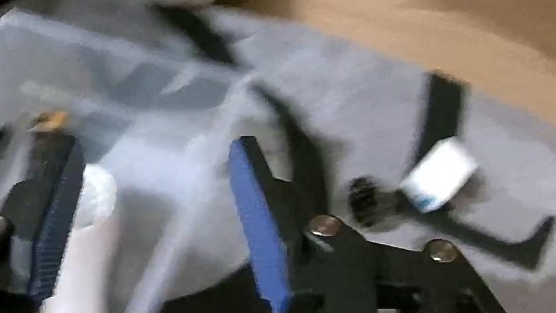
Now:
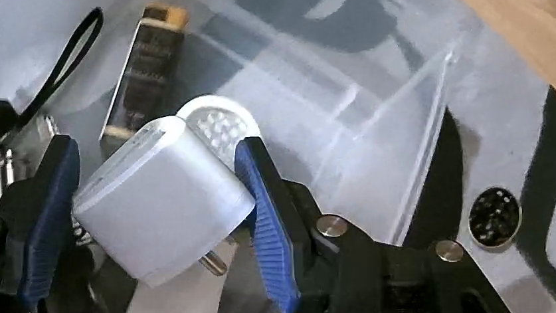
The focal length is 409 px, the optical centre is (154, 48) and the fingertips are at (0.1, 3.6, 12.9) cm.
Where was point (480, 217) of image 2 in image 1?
[358, 206]
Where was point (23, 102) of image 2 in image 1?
out of view
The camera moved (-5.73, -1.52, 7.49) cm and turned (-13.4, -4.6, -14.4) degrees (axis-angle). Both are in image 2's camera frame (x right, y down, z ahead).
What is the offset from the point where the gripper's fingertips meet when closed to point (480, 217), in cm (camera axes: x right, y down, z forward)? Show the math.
Match in image 1: (358, 206)
Lens distortion: too large to triangulate
Depth ≈ 15.5 cm
Right of the camera ≈ 17.8 cm
Down from the camera ≈ 9.2 cm
From the fingertips = (right, down, depth) − fingertips = (17.8, 9.2, 15.5) − (0.1, 3.6, 12.9) = (17.7, 5.6, 2.6) cm
Between the fingers? no
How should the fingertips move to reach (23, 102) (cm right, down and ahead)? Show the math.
Match in image 1: out of view, so can't triangulate
Depth ≈ 18.5 cm
Right of the camera ≈ -6.2 cm
Down from the camera ≈ 2.6 cm
From the fingertips = (right, down, depth) − fingertips = (-6.2, 2.6, 18.5) − (0.1, 3.6, 12.9) = (-6.3, -1.0, 5.6) cm
Between the fingers? no
